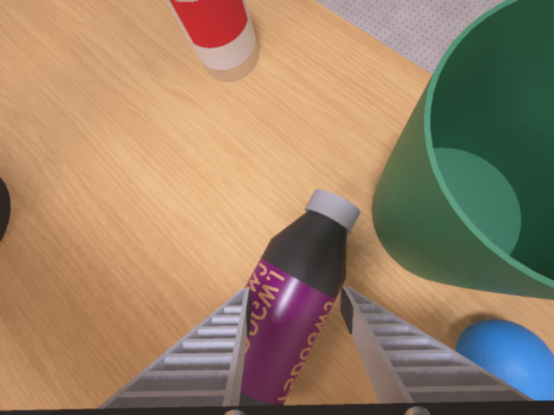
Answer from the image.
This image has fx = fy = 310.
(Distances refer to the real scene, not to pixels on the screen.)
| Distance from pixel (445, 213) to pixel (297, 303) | 0.087 metres |
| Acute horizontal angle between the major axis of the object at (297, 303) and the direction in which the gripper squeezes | 61 deg |
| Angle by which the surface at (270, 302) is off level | 12 deg |
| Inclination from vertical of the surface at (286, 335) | 67 deg |
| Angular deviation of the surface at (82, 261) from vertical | 90 deg |
